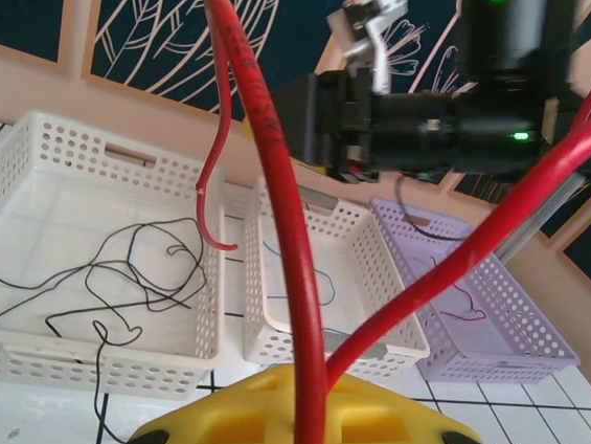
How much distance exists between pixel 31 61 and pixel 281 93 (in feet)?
1.528

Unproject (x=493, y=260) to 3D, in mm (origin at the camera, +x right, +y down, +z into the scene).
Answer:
(372, 72, 775)

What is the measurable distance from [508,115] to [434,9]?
45.4 centimetres

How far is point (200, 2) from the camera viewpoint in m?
0.562

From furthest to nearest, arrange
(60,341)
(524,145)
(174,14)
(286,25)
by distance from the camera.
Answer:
(286,25) → (174,14) → (60,341) → (524,145)

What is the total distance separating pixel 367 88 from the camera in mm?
270

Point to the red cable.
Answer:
(276, 192)

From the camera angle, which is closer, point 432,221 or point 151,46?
point 151,46

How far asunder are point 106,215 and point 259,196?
0.210 meters

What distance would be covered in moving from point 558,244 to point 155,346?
867mm

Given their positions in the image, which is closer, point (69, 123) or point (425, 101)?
point (425, 101)

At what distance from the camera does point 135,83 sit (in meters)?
0.608

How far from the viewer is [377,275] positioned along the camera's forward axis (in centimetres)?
61.7

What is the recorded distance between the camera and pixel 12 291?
1.314 ft

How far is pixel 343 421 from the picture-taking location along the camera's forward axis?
6.9 cm

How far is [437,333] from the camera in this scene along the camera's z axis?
540 millimetres

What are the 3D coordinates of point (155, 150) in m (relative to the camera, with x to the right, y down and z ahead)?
(-0.191, -0.098, 0.566)

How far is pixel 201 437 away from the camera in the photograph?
2.51 inches
